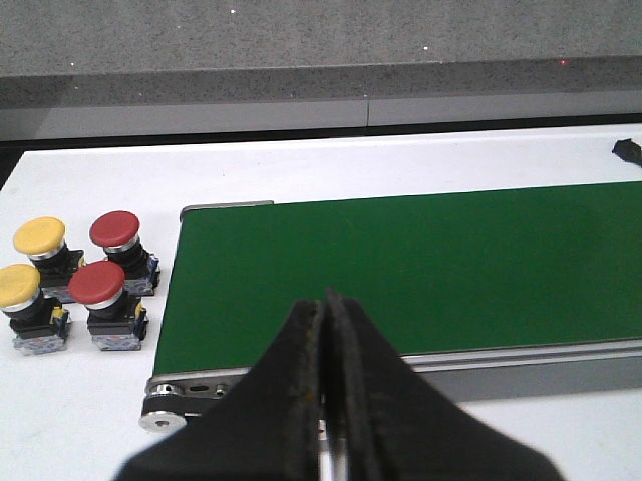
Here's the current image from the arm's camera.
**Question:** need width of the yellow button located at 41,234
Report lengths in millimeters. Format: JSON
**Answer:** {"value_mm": 37}

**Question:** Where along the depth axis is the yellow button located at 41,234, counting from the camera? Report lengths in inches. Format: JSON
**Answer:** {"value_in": 15.3}

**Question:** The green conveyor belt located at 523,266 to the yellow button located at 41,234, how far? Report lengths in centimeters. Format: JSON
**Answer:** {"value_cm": 37.0}

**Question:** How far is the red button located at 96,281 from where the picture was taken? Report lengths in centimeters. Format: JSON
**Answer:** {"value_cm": 35.5}

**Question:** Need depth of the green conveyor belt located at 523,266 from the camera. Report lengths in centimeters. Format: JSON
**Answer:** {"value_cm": 36.7}

